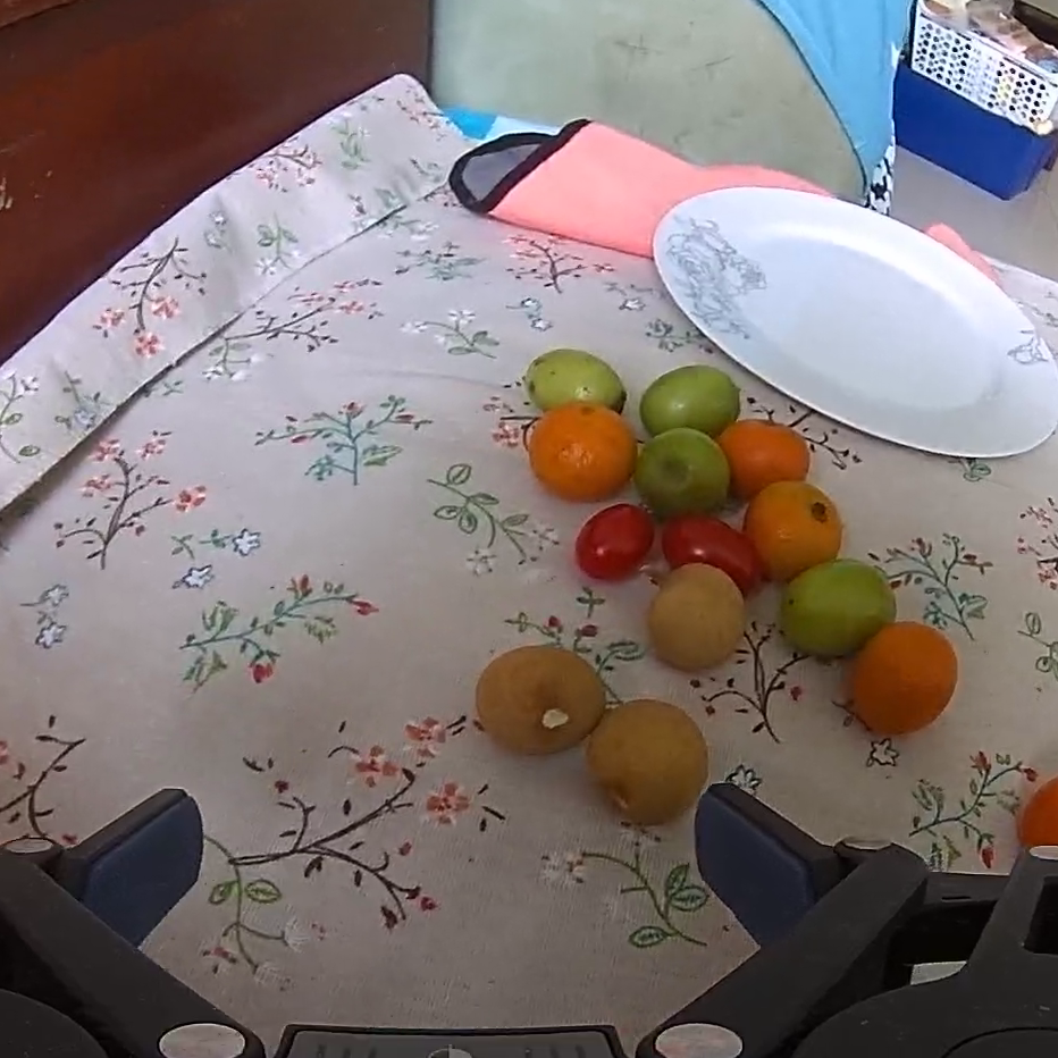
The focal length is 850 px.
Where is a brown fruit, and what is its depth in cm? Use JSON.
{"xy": [537, 693], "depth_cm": 19.5}
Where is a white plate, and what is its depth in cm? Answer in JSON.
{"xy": [826, 299], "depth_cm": 35.3}
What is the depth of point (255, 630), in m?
0.230
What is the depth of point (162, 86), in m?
0.303
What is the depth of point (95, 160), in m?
0.291
